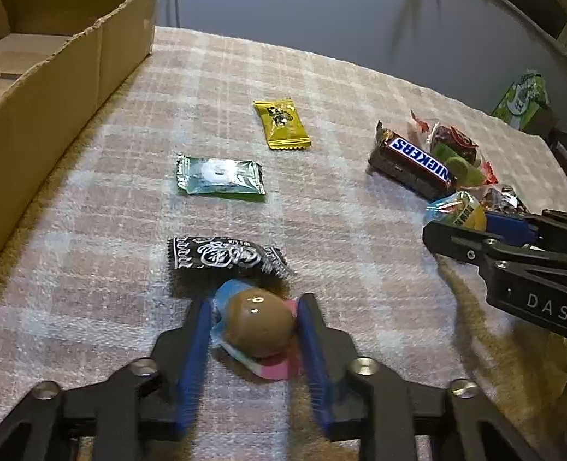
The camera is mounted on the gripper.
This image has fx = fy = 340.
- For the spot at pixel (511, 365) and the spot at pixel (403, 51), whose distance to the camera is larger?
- the spot at pixel (403, 51)
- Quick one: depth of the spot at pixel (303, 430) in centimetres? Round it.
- 11 cm
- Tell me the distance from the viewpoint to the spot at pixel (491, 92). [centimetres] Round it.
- 79 cm
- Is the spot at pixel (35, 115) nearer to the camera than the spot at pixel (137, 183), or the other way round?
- the spot at pixel (35, 115)
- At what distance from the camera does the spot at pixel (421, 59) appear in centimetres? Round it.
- 71 cm
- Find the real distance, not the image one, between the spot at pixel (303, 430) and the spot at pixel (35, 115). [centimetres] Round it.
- 16 cm
